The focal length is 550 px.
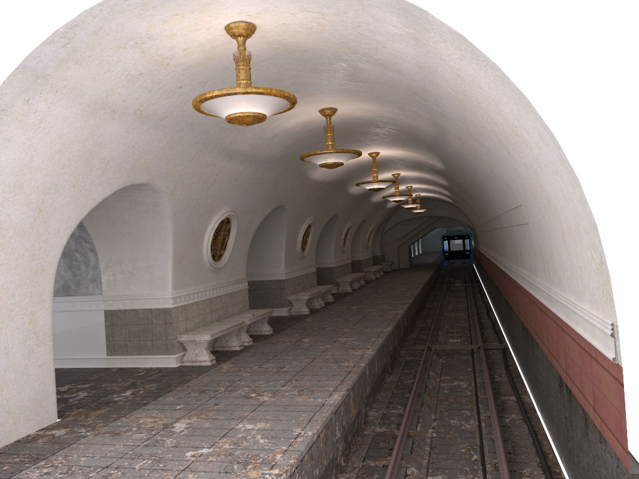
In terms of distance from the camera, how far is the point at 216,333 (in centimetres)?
925

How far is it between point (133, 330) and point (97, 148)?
13.0 ft

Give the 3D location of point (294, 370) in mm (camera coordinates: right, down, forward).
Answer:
(-367, 1956, 8240)

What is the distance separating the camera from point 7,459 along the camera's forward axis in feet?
17.3

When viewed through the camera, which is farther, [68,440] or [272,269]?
[272,269]

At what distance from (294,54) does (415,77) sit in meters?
1.39

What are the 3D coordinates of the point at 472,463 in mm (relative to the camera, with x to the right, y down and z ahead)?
(2009, 2943, 7259)

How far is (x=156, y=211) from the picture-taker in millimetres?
8585

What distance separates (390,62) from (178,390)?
5022 millimetres

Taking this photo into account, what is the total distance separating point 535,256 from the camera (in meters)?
7.04

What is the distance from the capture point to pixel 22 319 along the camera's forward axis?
5998 mm

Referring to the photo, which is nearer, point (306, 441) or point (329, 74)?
point (306, 441)

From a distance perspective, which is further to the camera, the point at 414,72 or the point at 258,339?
the point at 258,339

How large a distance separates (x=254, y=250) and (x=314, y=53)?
370 inches

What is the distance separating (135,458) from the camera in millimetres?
5101

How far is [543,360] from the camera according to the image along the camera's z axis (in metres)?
7.91

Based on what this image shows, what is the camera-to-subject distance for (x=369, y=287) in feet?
72.8

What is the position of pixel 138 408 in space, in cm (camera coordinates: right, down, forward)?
(-221, 206, 676)

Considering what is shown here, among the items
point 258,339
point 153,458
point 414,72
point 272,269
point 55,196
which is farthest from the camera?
point 272,269

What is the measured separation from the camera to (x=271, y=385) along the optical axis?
7.48 metres

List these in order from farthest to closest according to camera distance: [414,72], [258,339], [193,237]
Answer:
[258,339] > [193,237] > [414,72]

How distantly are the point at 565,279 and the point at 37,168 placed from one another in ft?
17.4

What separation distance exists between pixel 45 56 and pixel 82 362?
6.29m
